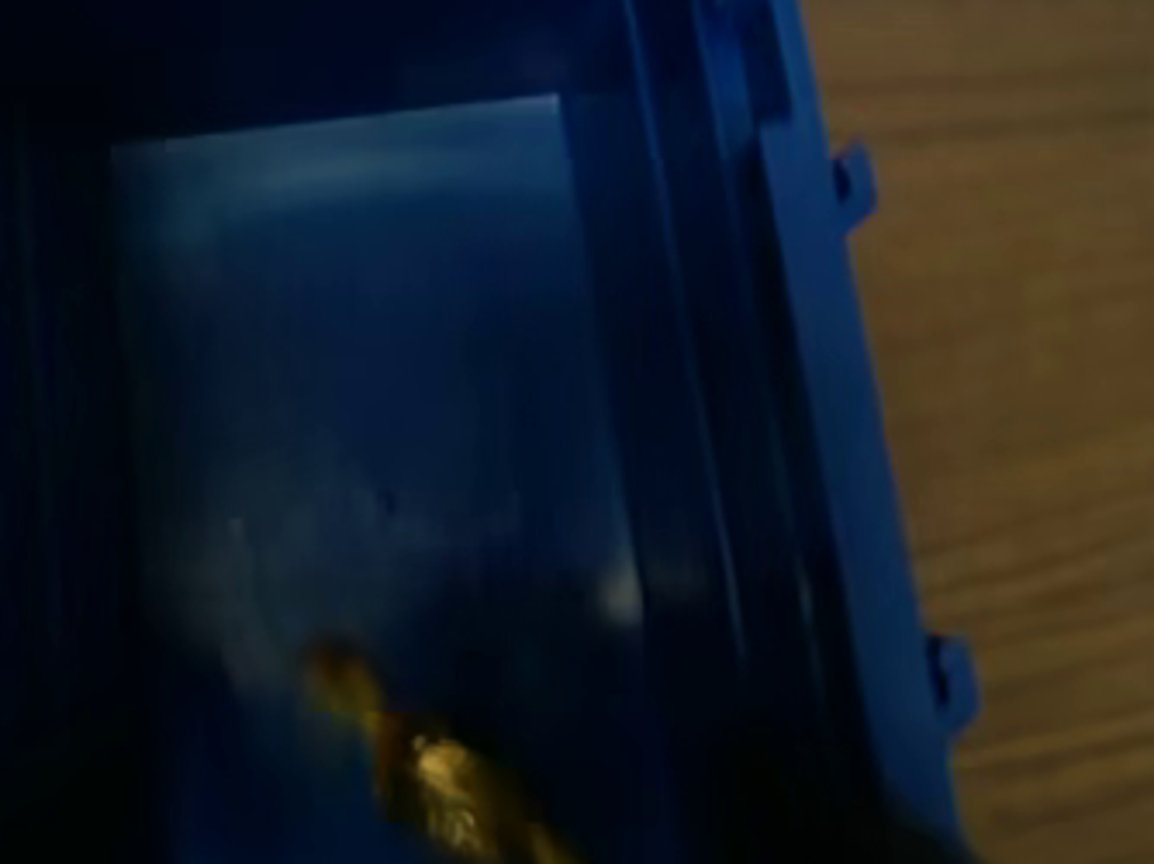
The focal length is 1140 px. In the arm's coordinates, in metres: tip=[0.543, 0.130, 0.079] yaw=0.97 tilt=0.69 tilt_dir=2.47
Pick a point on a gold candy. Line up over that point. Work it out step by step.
Gold candy: pixel (440, 775)
Spot straight below the gripper: (409, 639)
Error right in the image ≈ 0.006 m
Error up in the image ≈ -0.020 m
Image right, in the arm's axes = (cos(yaw), sin(yaw)) = (cos(0.97), sin(0.97)) = (0.565, 0.825)
Image up, in the arm's axes = (-sin(yaw), cos(yaw)) = (-0.825, 0.565)
Move = error right × image right + error up × image up = 0.006 × (0.565, 0.825) + (-0.020) × (-0.825, 0.565) = (0.020, -0.006) m
New position = tip + move = (0.543, 0.130) + (0.020, -0.006) = (0.563, 0.124) m
Length of the move = √(0.020² + (-0.006)²) = 0.021 m
Lined up already (within 0.02 m)? 0.021 ≥ 0.02, so no
